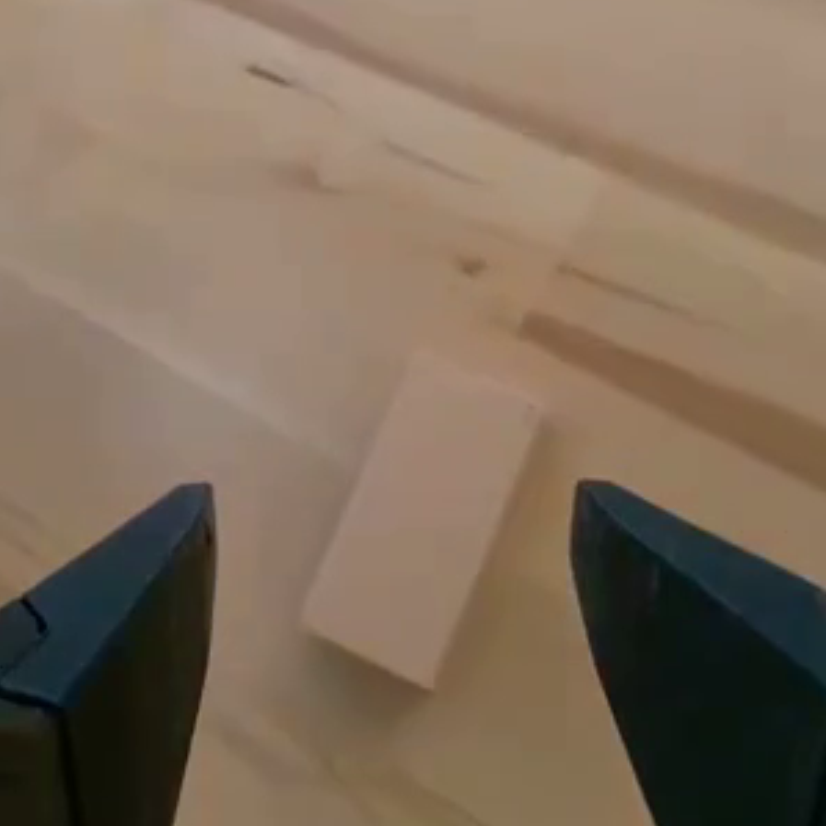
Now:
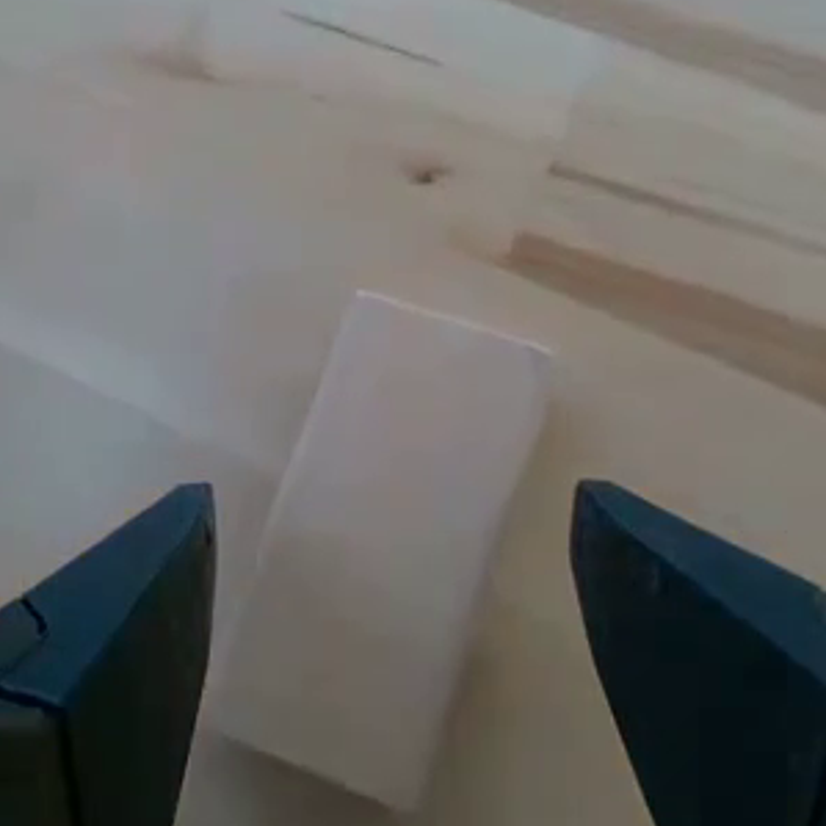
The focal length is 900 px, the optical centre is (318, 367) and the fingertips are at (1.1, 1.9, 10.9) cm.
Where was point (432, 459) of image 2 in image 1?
[456, 471]
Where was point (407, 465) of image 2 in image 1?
[439, 473]
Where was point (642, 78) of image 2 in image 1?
[629, 204]
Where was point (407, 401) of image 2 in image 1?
[441, 430]
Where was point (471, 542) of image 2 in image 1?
[481, 529]
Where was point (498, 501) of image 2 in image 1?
[499, 502]
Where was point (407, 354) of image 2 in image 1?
[443, 398]
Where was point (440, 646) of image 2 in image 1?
[456, 592]
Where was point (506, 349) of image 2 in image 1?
[508, 401]
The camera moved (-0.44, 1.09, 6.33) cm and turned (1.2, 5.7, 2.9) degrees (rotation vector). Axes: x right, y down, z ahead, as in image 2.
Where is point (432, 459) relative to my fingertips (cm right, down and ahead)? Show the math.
Same point in image 1: (456, 471)
Lens distortion: small
Corrected for the turn = (456, 471) rotated by (-1.2, -5.7, -2.9) degrees = (371, 484)
Shift in x = 371 − 432 = -61 px
Pixels from centre = 371 − 318 = 53 px
Depth = (focal length × move right − pixels from centre × move ahead) / shift = (900 × (-0.44) − 53 × 6.33) / (-61) = (-396 − 335.49) / (-61) = -731.49 / (-61) = 12.0 cm
Right of the camera = (x − centre x) × depth / focal length = (432 − 318) × 12.0 / 900 = 1.5 cm
Down from the camera = (y − centre y) × depth / focal length = (459 − 367) × 12.0 / 900 = 1.2 cm
Offset = (right, down, depth) − fingertips = (1.5, 1.2, 12.0) − (1.1, 1.9, 10.9) = (0.4, -0.7, 1.1) cm
Between the fingers? maybe
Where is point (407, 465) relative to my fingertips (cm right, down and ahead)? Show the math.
Same point in image 1: (439, 473)
Lens distortion: small
Corrected for the turn = (439, 473) rotated by (-1.2, -5.7, -2.9) degrees = (355, 487)
Shift in x = 355 − 407 = -52 px
Pixels from centre = 355 − 318 = 37 px
Depth = (focal length × move right − pixels from centre × move ahead) / shift = (900 × (-0.44) − 37 × 6.33) / (-52) = (-396 − 234.21) / (-52) = -630.21 / (-52) = 12.1 cm
Right of the camera = (x − centre x) × depth / focal length = (407 − 318) × 12.1 / 900 = 1.2 cm
Down from the camera = (y − centre y) × depth / focal length = (465 − 367) × 12.1 / 900 = 1.3 cm
Offset = (right, down, depth) − fingertips = (1.2, 1.3, 12.1) − (1.1, 1.9, 10.9) = (0.1, -0.6, 1.2) cm
Between the fingers? maybe
